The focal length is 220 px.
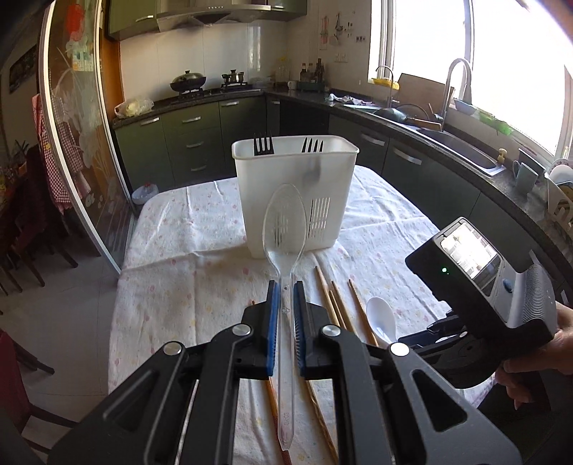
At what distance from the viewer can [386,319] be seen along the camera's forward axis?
245 millimetres

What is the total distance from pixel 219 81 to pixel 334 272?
229.0cm

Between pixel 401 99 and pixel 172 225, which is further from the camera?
pixel 401 99

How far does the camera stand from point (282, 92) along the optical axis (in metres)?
1.492

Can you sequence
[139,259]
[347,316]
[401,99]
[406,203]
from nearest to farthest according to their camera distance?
[347,316], [139,259], [406,203], [401,99]

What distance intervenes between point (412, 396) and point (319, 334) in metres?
0.040

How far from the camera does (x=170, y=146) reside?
152.9 centimetres

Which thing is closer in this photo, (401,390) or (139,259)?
(401,390)

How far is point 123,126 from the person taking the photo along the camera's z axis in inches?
47.31

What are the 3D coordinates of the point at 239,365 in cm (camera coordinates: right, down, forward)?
(-1.4, 4.2, 6.1)

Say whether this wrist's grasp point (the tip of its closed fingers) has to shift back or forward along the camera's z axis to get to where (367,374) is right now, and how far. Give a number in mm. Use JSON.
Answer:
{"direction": "back", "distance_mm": 81}

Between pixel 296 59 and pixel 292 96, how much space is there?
3.105ft

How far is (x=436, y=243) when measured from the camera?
113 mm

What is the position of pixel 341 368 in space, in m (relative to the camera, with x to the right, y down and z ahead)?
(0.017, 0.039, 0.054)

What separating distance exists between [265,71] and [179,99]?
0.993 m

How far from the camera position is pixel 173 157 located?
1.597 m

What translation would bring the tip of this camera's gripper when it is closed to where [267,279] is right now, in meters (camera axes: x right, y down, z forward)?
(-0.023, 0.027, 0.166)

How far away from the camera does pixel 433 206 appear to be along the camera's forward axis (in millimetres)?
639

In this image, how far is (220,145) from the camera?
1729 mm

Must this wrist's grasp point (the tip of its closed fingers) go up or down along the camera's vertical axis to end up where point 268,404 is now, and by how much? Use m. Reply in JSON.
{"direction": "down", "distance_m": 0.137}

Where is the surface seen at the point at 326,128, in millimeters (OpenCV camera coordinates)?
(222, -566, 1071)

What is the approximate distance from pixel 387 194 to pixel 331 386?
42.5cm

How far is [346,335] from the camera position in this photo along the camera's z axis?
6.8cm

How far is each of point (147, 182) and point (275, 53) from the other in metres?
1.860

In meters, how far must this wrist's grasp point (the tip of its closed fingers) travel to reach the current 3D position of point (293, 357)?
0.130

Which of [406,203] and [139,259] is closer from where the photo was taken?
[139,259]

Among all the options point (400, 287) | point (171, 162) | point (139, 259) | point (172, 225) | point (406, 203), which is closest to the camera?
point (400, 287)
